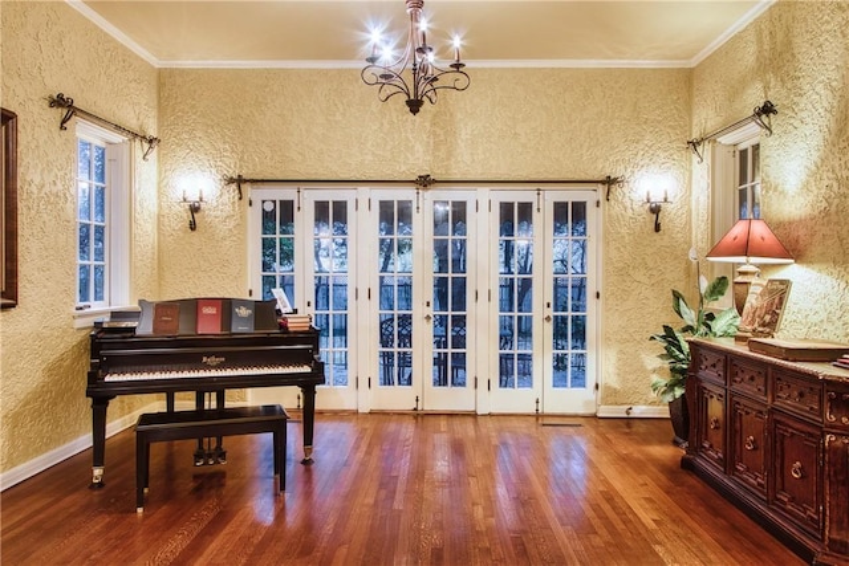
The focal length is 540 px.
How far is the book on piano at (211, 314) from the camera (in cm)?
380.3
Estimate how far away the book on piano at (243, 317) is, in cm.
388.7
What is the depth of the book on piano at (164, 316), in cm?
368.9
